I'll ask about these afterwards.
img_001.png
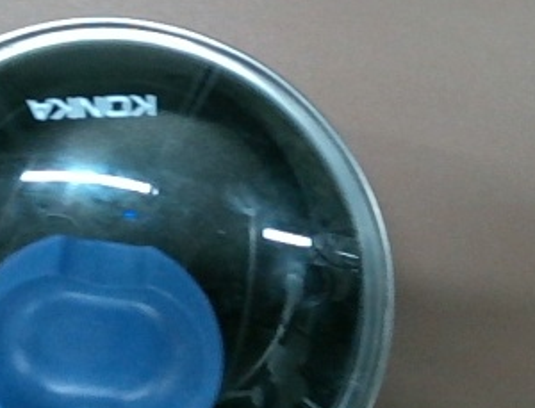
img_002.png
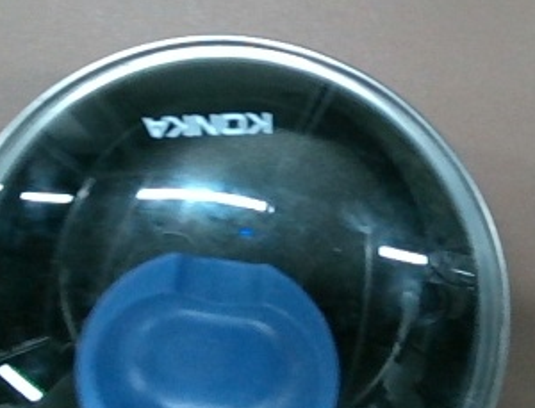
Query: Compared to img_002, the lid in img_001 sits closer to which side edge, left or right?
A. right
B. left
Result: B.
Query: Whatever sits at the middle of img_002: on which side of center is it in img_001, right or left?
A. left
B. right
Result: A.
